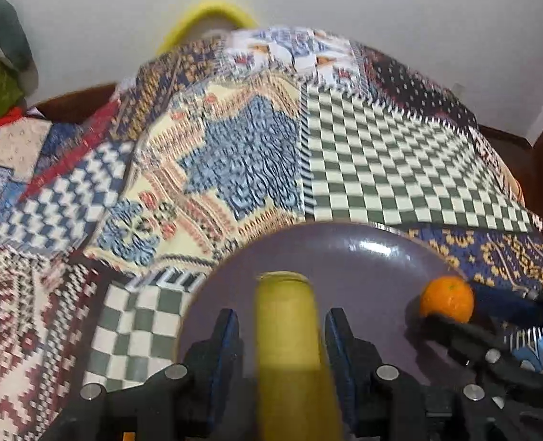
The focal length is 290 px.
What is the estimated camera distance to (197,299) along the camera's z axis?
0.530ft

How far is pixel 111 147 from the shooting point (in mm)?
289

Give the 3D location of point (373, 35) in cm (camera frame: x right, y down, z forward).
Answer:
(43.4, -82.9, 105.4)

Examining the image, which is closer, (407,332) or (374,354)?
(374,354)

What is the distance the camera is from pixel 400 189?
247mm

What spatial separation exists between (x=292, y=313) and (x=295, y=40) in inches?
14.84

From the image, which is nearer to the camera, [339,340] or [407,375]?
[407,375]

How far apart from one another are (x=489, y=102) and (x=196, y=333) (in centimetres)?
194.5

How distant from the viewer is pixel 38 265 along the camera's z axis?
180 millimetres

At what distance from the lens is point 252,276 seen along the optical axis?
172 mm

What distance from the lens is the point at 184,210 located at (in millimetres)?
204

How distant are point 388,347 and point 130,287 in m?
0.165

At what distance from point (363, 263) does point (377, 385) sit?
0.124 metres

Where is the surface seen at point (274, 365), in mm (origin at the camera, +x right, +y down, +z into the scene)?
(1, 60, 112)

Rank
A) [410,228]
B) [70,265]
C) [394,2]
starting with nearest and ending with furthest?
[70,265], [410,228], [394,2]

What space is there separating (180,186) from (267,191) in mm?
74

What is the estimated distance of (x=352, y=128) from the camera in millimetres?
303

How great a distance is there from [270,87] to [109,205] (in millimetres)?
195

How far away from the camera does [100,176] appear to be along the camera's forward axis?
256mm

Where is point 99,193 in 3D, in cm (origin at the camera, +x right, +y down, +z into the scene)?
(-15.1, -2.6, 22.6)

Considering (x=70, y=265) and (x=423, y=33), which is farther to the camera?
(x=423, y=33)

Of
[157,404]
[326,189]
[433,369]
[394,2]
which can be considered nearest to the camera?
[157,404]

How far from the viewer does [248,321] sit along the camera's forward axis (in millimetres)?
155
